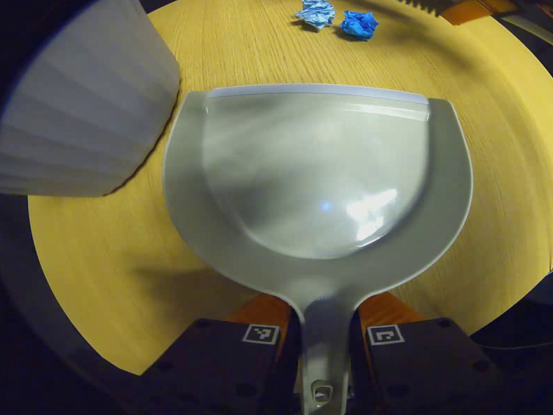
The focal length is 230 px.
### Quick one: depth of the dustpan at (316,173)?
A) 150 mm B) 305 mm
A

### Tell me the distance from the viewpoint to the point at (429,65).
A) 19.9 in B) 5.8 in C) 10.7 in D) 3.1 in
B

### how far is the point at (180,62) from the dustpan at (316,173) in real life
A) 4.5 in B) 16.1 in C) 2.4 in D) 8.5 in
D

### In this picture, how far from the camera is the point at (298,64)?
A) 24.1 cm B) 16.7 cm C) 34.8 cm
B

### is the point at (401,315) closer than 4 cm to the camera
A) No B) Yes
A

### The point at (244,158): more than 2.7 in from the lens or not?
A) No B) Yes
B

